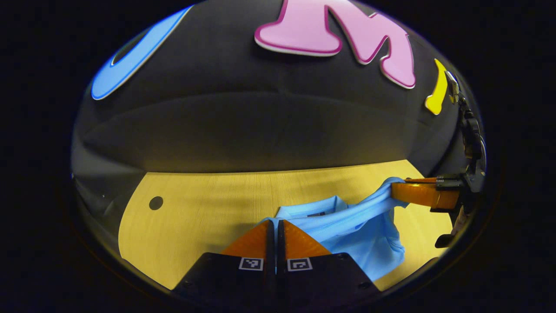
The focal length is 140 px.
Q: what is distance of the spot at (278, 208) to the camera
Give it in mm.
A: It's about 290mm away.
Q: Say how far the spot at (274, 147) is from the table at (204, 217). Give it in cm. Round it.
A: Estimated: 24cm.
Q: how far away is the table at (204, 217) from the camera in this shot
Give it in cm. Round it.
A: Depth: 26cm.
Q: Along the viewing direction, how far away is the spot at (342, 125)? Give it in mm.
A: About 237mm.
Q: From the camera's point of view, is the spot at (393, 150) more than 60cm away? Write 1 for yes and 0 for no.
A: 0
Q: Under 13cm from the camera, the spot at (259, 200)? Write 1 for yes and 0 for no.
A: 0
